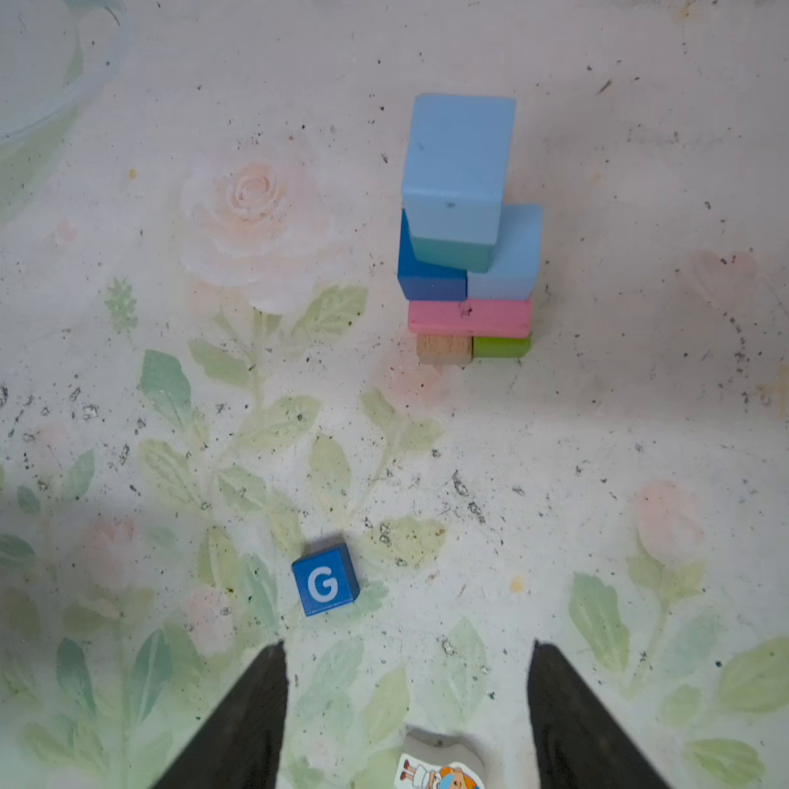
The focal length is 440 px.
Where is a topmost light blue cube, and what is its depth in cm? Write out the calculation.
Pixel: (461, 127)
Endpoints: (406, 160), (505, 173)
Span in the image = √((505 - 406)² + (173 - 160)²) = 100 px
Physical span ≈ 3.0 cm
Depth = focal length · physical span / span in the image = 440 · 3.0 / 100 = 13.2 cm
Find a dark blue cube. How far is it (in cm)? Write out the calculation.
Pixel: (325, 571)
Endpoints: (298, 589), (353, 571)
Span in the image = √((353 - 298)² + (589 - 571)²) = 58 px
Physical span ≈ 3.3 cm
Depth = focal length · physical span / span in the image = 440 · 3.3 / 58 = 25.0 cm
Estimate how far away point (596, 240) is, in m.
0.255
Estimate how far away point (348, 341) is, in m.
0.270
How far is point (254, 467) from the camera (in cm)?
27.3
